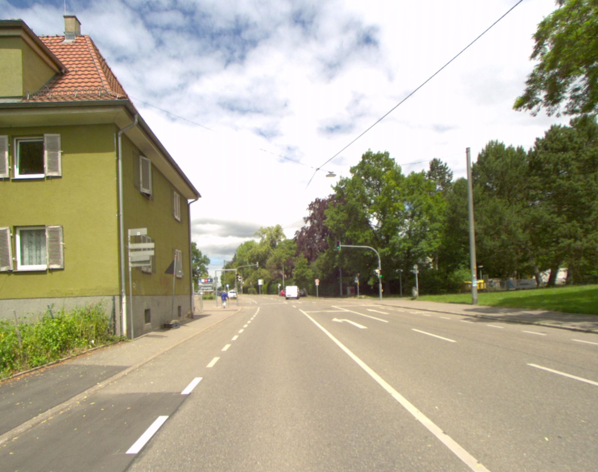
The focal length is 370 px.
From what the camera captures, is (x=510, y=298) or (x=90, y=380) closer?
(x=90, y=380)

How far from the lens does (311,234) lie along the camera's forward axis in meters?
70.7

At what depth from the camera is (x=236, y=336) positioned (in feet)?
41.0

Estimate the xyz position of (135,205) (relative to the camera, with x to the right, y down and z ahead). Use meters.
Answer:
(-5.53, -1.00, 12.35)

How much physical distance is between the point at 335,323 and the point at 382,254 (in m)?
30.5

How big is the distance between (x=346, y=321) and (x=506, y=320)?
6.53 m

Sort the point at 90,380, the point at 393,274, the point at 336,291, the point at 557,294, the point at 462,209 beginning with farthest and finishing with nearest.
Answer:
the point at 336,291, the point at 393,274, the point at 462,209, the point at 557,294, the point at 90,380

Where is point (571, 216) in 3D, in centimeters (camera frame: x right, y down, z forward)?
(2448, -144, 3566)

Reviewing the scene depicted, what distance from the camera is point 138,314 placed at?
1179cm

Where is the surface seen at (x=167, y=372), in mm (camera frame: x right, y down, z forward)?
(-2749, 2841, 7170)

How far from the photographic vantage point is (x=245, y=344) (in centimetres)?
1059

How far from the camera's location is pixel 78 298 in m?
10.3

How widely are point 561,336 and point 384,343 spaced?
557 cm

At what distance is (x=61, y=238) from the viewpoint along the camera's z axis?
1050cm

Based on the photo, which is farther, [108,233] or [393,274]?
[393,274]

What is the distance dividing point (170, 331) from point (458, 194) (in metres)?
37.5

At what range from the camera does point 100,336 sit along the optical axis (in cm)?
956

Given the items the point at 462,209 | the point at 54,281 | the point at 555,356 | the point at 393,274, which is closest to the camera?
the point at 555,356

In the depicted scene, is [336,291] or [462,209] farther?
[336,291]

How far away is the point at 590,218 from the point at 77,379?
41.2m

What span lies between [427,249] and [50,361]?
132ft

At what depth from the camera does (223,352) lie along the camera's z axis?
940 centimetres

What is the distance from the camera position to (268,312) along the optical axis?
2519cm
